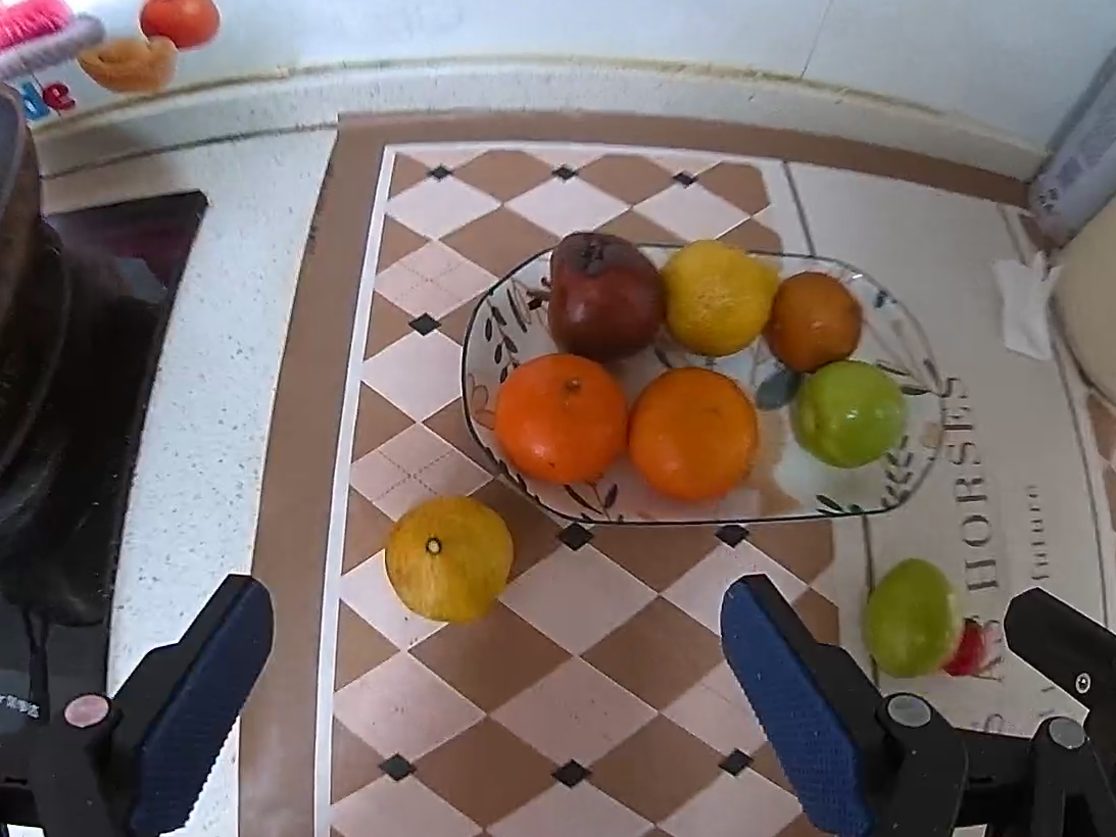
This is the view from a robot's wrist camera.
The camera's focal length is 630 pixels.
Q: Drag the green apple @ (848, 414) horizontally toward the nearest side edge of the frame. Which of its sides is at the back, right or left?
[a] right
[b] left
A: [b]
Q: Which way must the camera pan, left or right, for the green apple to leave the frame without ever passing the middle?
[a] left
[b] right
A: [a]
